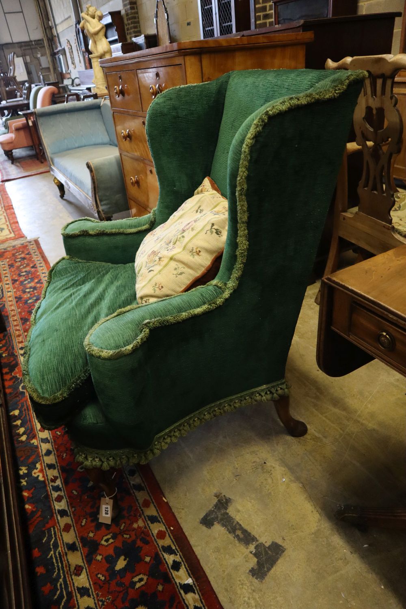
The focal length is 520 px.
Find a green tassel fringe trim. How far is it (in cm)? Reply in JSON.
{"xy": [178, 430], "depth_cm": 147.6}
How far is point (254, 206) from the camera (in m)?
1.239
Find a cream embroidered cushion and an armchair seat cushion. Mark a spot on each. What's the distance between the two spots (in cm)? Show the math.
Cream embroidered cushion: at (182, 245), depth ≈ 146.7 cm
Armchair seat cushion: at (72, 323), depth ≈ 152.4 cm
Difference across the image ≈ 39.6 cm
Depth difference = 152.4 − 146.7 = 5.7 cm
Total distance = √(difference across the image² + depth difference²) = √(39.6² + 5.7²) = 40.0 cm
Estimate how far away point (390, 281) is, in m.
1.089
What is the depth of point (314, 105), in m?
1.163
